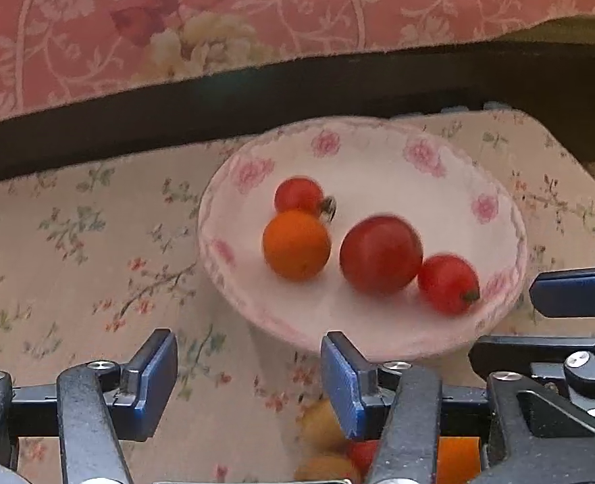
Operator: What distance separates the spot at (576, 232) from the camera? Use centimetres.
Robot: Close to 30.8 cm.
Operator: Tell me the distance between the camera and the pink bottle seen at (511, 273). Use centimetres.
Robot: I can't spot any pink bottle.
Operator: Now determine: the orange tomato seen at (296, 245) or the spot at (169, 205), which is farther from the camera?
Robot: The farther one is the spot at (169, 205).
